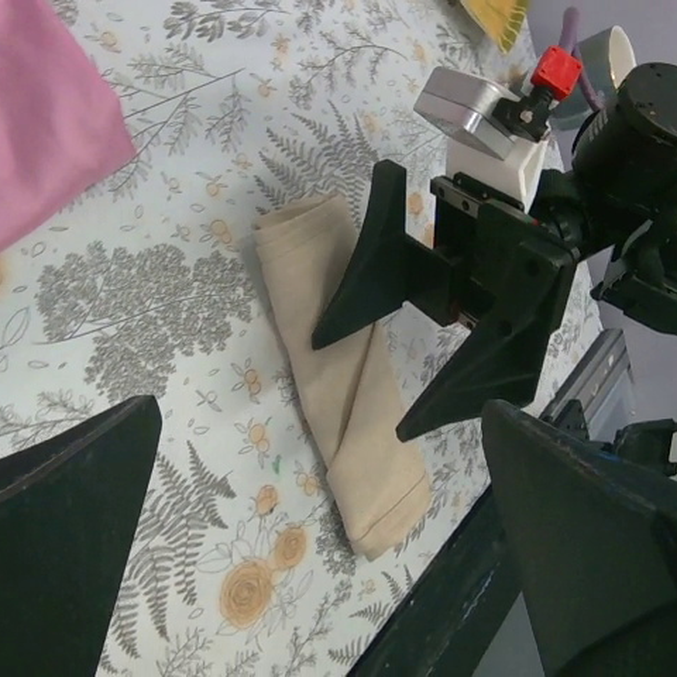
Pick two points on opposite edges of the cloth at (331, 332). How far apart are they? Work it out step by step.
True size ≈ 25.2 cm
Edges: (294, 205), (394, 544)
Size in the image = √((394 − 294)² + (544 − 205)²) = 353 px
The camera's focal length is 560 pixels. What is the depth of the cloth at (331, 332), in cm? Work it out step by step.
Distance = focal length × true size / size in the image = 560 × 25.2 / 353 = 40.0 cm
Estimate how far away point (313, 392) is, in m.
0.376
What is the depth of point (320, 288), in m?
0.364
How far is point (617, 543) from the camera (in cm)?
8.0
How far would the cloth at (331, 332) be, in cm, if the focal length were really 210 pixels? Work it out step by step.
Distance = focal length × true size / size in the image = 210 × 25.2 / 353 = 15.0 cm
